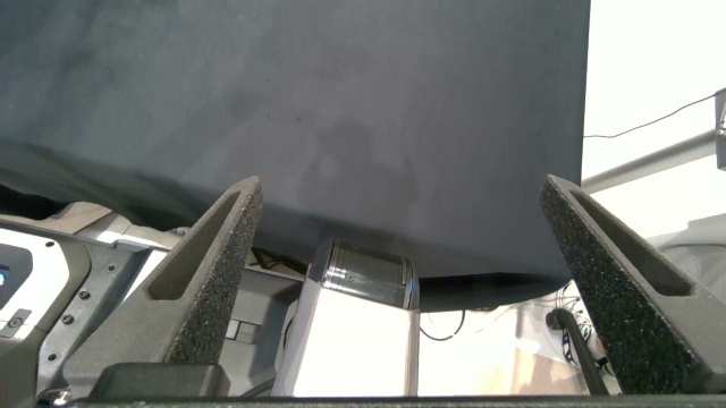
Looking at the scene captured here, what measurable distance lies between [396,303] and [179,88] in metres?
0.336

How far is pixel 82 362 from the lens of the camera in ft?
0.217

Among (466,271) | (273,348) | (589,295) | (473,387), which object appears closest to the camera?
(589,295)

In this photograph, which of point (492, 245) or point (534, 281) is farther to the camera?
point (534, 281)

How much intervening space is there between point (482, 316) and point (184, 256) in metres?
1.240

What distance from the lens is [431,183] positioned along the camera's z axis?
434 millimetres

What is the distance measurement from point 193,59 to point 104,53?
91 mm

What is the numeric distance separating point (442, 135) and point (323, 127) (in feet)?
0.474

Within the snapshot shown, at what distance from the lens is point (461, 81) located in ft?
1.545

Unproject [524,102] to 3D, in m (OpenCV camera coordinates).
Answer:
(0.205, -0.134, 0.481)

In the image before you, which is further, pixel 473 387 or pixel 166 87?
pixel 473 387

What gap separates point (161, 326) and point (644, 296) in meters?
0.099

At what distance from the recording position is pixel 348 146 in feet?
1.393

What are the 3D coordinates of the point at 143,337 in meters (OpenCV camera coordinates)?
(-0.043, 0.025, 0.070)

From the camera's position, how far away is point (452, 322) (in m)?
1.176

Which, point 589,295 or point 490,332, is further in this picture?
point 490,332

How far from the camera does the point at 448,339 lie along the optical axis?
1159mm

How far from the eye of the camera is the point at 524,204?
0.450 meters

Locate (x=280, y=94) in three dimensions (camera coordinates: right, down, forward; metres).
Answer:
(-0.100, -0.127, 0.423)

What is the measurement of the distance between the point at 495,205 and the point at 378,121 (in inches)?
6.79

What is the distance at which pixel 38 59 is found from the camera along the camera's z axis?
38.4cm

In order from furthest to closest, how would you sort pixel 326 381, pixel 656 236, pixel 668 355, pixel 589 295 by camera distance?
pixel 656 236 → pixel 326 381 → pixel 589 295 → pixel 668 355

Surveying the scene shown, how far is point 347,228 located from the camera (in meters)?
0.414
